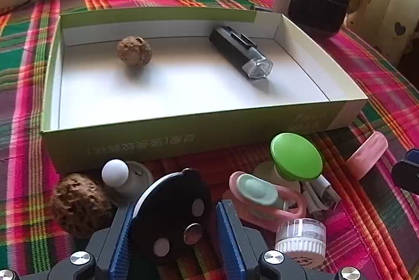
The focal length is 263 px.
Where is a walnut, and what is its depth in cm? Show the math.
Pixel: (134, 50)
Opposite edges: (124, 63), (144, 39)
Size in pixels = √((144 - 124)² + (63 - 39)²) = 31 px
Physical size ≈ 2.4 cm
Depth = focal length × physical size / size in pixels = 263 × 2.4 / 31 = 20.4 cm
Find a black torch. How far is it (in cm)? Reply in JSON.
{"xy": [239, 50], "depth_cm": 21.6}
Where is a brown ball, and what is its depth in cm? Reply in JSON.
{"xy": [81, 204], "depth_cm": 10.5}
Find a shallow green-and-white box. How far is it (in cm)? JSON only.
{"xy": [197, 123], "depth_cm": 13.6}
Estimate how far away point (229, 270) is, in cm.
8.6
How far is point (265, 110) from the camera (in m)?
0.14
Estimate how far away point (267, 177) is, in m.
0.14
